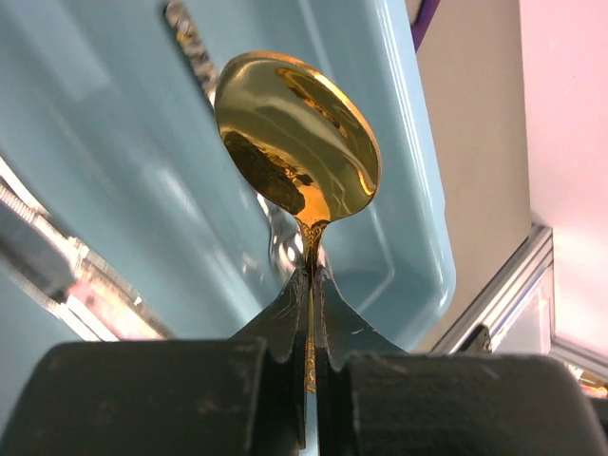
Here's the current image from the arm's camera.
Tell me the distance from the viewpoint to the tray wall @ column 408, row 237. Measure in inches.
Approx. 9.9in
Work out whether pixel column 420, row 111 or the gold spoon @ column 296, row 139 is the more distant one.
Pixel column 420, row 111
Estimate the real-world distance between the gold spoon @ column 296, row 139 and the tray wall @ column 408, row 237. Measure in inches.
Approx. 6.2in
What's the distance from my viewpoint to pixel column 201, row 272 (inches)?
Approx. 9.4in
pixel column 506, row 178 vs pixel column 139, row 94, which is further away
Pixel column 506, row 178
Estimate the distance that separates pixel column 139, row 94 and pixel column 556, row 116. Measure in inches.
Approx. 20.6in
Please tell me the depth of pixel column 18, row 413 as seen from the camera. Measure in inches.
Approx. 1.2in
